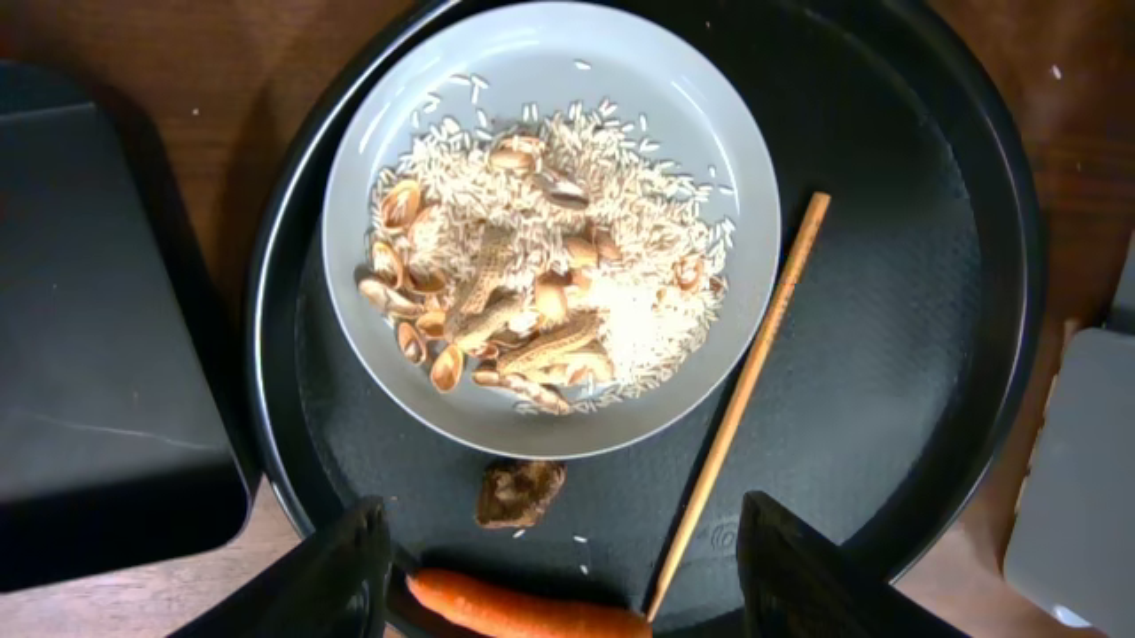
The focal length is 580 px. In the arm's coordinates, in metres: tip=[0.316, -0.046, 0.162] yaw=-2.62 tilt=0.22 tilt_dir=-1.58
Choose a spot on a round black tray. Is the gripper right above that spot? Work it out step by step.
Round black tray: at (887, 266)
Where the gripper would land: (526, 312)
Error right in the picture ≈ 0.175 m
Error up in the picture ≈ 0.011 m
Picture right, in the arm's axes = (cos(yaw), sin(yaw)) = (cos(-2.62), sin(-2.62)) = (-0.867, -0.498)
Picture up, in the arm's axes = (-sin(yaw), cos(yaw)) = (0.498, -0.867)
Move = error right × picture right + error up × picture up = 0.175 × (-0.867, -0.498) + 0.011 × (0.498, -0.867) = (-0.146, -0.097) m
Goal = tip + move = (0.316, -0.046) + (-0.146, -0.097) = (0.170, -0.143) m
Length of the move = √((-0.146)² + (-0.097)²) = 0.175 m
Lined up (within 0.02 m)? 0.175 ≥ 0.02, so no
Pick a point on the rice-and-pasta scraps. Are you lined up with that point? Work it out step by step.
Rice-and-pasta scraps: at (532, 284)
Where the gripper would land: (526, 312)
Error right in the picture ≈ 0.003 m
Error up in the picture ≈ 0.012 m
Picture right, in the arm's axes = (cos(yaw), sin(yaw)) = (cos(-2.62), sin(-2.62)) = (-0.867, -0.498)
Picture up, in the arm's axes = (-sin(yaw), cos(yaw)) = (0.498, -0.867)
Move = error right × picture right + error up × picture up = 0.003 × (-0.867, -0.498) + 0.012 × (0.498, -0.867) = (0.003, -0.012) m
Goal = tip + move = (0.316, -0.046) + (0.003, -0.012) = (0.319, -0.058) m
Length of the move = √(0.003² + (-0.012)²) = 0.012 m
Lined up (within 0.02 m)? 0.012 < 0.02, so yes
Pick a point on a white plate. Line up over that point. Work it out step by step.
White plate: at (719, 142)
Where the gripper would land: (526, 312)
Error right in the picture ≈ 0.082 m
Error up in the picture ≈ 0.067 m
Picture right, in the arm's axes = (cos(yaw), sin(yaw)) = (cos(-2.62), sin(-2.62)) = (-0.867, -0.498)
Picture up, in the arm's axes = (-sin(yaw), cos(yaw)) = (0.498, -0.867)
Move = error right × picture right + error up × picture up = 0.082 × (-0.867, -0.498) + 0.067 × (0.498, -0.867) = (-0.038, -0.099) m
Goal = tip + move = (0.316, -0.046) + (-0.038, -0.099) = (0.278, -0.145) m
Length of the move = √((-0.038)² + (-0.099)²) = 0.106 m
Already lined up (within 0.02 m)? 0.106 ≥ 0.02, so no
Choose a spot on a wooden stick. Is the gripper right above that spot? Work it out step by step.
Wooden stick: at (745, 390)
Where the gripper would land: (526, 312)
Error right in the picture ≈ 0.107 m
Error up in the picture ≈ -0.047 m
Picture right, in the arm's axes = (cos(yaw), sin(yaw)) = (cos(-2.62), sin(-2.62)) = (-0.867, -0.498)
Picture up, in the arm's axes = (-sin(yaw), cos(yaw)) = (0.498, -0.867)
Move = error right × picture right + error up × picture up = 0.107 × (-0.867, -0.498) + (-0.047) × (0.498, -0.867) = (-0.116, -0.013) m
Goal = tip + move = (0.316, -0.046) + (-0.116, -0.013) = (0.200, -0.059) m
Length of the move = √((-0.116)² + (-0.013)²) = 0.117 m
Lined up (within 0.02 m)? 0.117 ≥ 0.02, so no
